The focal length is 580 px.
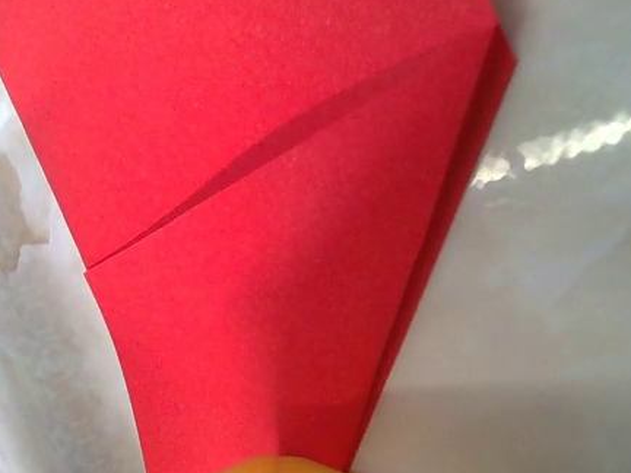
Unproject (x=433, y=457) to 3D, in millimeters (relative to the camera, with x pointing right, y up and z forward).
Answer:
(15, -27, 71)

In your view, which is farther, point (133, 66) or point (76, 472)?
point (76, 472)

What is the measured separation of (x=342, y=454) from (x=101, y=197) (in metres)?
0.063

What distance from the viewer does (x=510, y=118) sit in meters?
0.055

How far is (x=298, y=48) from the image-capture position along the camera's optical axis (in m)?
0.067

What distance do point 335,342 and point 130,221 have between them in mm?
47

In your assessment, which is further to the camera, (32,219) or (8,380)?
(8,380)

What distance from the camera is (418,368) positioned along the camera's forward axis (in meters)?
0.069

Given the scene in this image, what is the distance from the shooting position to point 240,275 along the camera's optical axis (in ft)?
0.276

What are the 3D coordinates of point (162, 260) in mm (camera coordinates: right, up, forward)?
(-26, -4, 97)

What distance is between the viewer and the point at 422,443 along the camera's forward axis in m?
0.071

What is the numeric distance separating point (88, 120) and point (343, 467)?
0.073 meters

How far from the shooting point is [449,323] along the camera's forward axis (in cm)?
6.5

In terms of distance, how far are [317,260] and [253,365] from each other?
24 millimetres

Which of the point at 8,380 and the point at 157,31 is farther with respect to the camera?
the point at 8,380

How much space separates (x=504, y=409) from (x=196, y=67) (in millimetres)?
58

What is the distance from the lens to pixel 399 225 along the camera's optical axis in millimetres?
65

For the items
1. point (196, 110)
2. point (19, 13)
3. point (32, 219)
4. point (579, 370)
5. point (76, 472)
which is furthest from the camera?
point (76, 472)

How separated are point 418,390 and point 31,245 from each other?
0.106m

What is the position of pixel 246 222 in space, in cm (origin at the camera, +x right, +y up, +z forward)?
(-1.0, 0.2, 8.0)

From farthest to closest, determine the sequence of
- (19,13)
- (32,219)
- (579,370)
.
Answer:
(32,219) > (19,13) > (579,370)

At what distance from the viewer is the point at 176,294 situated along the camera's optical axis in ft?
0.316

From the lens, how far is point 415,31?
0.057m
